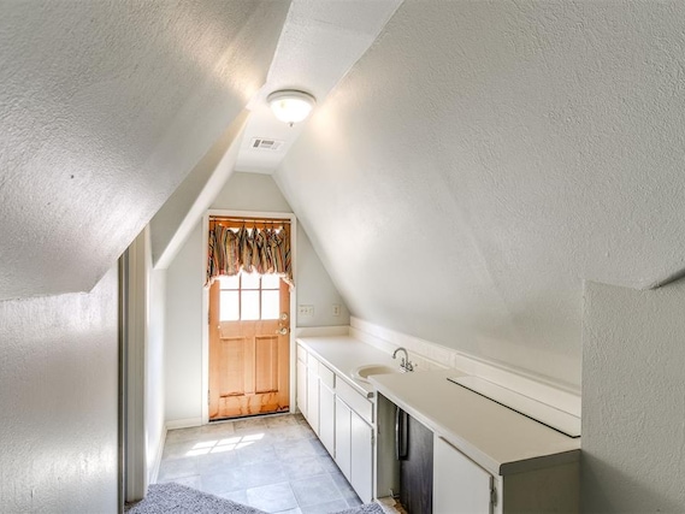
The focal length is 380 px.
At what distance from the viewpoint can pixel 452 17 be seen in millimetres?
1108

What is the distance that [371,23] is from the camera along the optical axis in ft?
4.39

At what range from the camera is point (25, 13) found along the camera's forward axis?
0.33 metres

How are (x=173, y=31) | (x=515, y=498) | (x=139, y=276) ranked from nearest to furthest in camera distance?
(x=173, y=31)
(x=515, y=498)
(x=139, y=276)

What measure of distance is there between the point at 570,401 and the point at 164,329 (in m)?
3.19

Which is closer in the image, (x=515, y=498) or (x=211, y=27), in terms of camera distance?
(x=211, y=27)

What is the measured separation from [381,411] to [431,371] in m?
0.42

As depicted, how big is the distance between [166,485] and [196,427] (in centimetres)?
122

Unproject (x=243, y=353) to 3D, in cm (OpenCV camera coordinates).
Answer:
(-100, 97, 385)

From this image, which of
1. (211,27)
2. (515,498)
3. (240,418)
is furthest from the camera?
(240,418)

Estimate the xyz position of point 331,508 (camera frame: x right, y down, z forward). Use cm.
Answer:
(-7, 164, 250)

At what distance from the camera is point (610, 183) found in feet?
3.52

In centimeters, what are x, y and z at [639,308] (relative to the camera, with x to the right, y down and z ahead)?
(88, 15, 117)

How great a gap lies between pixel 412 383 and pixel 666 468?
45.9 inches

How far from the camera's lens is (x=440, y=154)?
60.2 inches

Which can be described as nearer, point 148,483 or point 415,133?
point 415,133

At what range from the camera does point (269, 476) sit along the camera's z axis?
285 centimetres

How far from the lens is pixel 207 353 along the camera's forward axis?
12.2ft

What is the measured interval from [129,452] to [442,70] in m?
2.55

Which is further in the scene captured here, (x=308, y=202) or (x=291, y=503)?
(x=308, y=202)

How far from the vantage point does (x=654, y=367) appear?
3.69 feet

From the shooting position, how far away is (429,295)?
2.34m

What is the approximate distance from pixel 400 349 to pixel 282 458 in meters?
1.34
